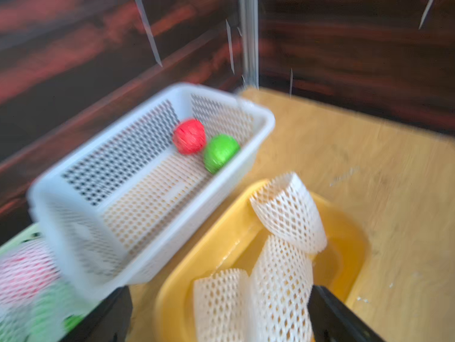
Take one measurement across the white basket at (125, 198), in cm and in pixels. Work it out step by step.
Real span ≈ 34.0 cm
Opposite edges: (55, 256), (261, 107)
Span in the image = √((261 − 55)² + (256 − 107)²) = 254 px
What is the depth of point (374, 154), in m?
0.371
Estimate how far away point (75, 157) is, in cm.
34.5
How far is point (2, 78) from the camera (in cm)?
25.4
